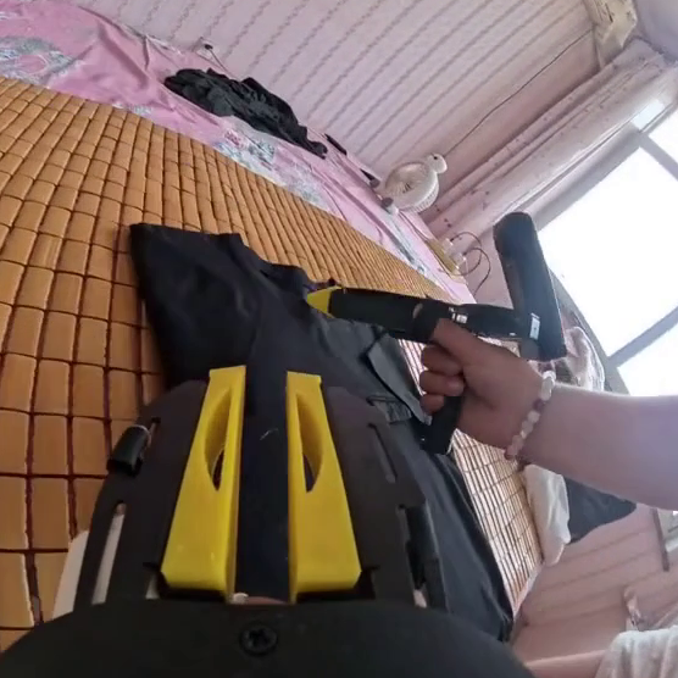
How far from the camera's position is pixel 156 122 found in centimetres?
48.6

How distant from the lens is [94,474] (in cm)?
15.8

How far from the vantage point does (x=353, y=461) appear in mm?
85

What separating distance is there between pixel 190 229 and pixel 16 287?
223mm

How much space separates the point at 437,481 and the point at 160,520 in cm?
46.3

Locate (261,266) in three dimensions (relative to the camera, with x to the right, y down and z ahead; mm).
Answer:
(-96, -93, 424)

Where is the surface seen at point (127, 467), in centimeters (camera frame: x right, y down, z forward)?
(-5.1, 3.1, 6.9)

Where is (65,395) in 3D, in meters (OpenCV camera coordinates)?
(-0.175, 0.034, 0.172)

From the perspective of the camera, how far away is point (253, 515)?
22.3 centimetres

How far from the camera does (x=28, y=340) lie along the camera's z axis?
170mm

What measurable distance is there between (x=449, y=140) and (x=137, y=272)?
234.9cm

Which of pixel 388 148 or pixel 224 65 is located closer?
pixel 224 65

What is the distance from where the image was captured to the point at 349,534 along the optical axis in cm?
6.7

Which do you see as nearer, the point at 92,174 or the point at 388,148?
the point at 92,174

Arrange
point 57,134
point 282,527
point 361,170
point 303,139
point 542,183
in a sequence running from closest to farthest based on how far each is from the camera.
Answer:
1. point 282,527
2. point 57,134
3. point 303,139
4. point 361,170
5. point 542,183

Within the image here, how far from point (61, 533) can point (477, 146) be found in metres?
2.676

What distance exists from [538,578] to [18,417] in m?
0.957

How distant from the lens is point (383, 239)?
3.430 feet

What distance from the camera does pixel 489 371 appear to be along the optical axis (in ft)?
0.816

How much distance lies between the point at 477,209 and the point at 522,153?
528mm

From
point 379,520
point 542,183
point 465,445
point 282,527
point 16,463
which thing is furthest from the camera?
point 542,183

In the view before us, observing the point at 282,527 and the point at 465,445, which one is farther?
the point at 465,445

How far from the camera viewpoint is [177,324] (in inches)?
10.57
